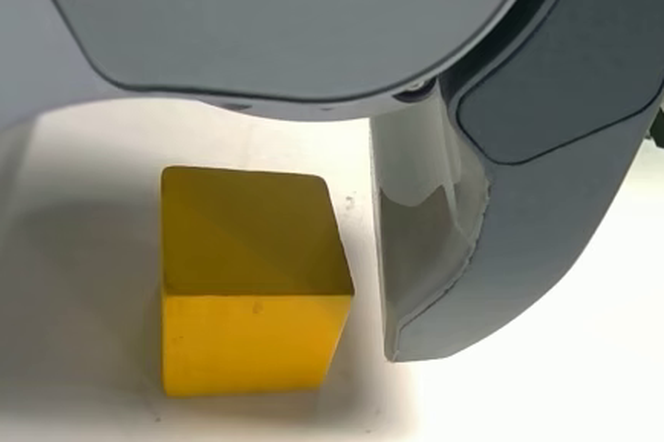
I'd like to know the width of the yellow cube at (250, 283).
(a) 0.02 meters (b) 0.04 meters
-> b
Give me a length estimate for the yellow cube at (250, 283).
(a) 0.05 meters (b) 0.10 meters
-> a
